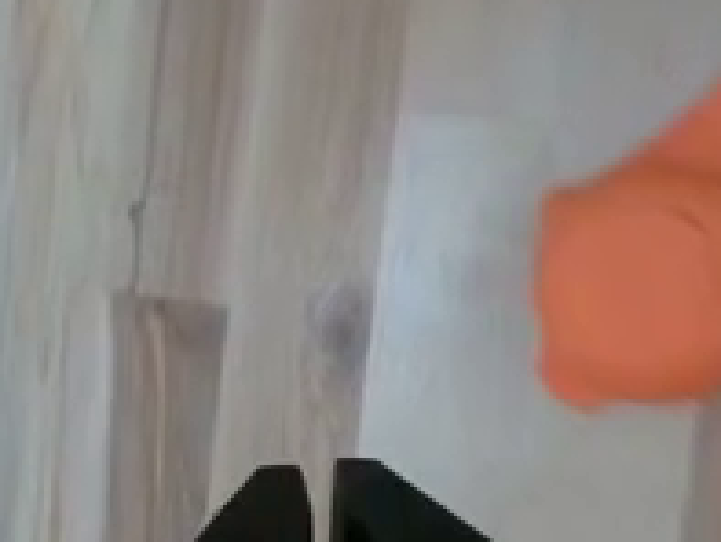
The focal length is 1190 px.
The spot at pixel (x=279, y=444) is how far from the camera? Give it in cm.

34.4 cm

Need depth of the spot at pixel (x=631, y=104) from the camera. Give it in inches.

12.5 in

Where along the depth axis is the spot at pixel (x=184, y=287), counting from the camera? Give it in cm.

35.4 cm

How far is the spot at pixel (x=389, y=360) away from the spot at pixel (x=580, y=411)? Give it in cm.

5.3 cm

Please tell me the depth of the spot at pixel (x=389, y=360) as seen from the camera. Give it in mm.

335 mm

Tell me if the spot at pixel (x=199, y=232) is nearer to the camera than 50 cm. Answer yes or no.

Yes

